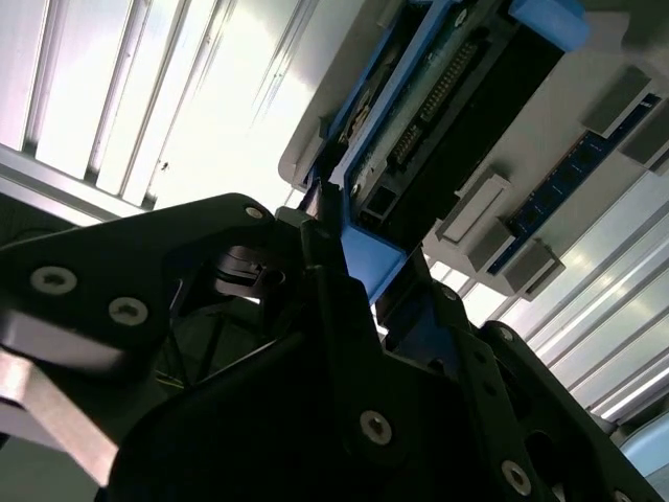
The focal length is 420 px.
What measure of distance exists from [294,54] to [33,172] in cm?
18.9

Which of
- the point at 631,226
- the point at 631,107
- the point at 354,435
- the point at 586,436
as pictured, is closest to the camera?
the point at 354,435

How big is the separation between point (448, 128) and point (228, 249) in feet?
0.204

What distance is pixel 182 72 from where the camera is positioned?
0.242 meters

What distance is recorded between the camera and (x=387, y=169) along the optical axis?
0.374 ft

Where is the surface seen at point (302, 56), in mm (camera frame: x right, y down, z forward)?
(-17, -111, 238)

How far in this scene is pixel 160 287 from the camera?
0.072m

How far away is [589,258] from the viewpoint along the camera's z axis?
310 millimetres

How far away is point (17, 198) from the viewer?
0.281 m

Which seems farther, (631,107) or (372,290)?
(631,107)

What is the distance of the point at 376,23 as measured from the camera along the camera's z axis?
0.738ft

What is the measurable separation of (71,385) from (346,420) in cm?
4.1

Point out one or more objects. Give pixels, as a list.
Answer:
- tray (315, 141)

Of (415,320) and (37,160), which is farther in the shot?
(37,160)

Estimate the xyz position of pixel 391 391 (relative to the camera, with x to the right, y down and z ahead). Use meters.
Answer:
(0.010, 0.024, 0.071)

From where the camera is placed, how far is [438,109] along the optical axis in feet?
0.349

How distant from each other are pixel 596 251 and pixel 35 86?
0.392m

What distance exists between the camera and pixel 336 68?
0.237 meters
